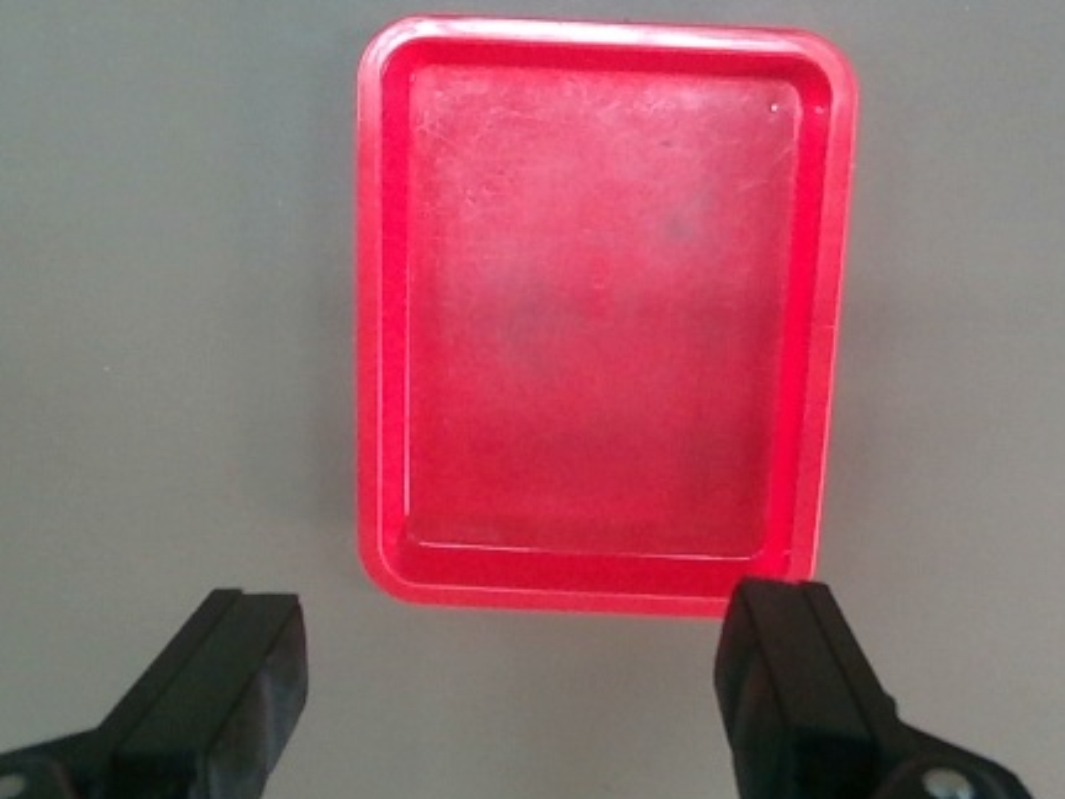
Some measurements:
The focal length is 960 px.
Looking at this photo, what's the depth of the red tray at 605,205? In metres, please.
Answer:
About 0.543 metres.
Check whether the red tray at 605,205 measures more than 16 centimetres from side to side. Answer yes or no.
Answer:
Yes.
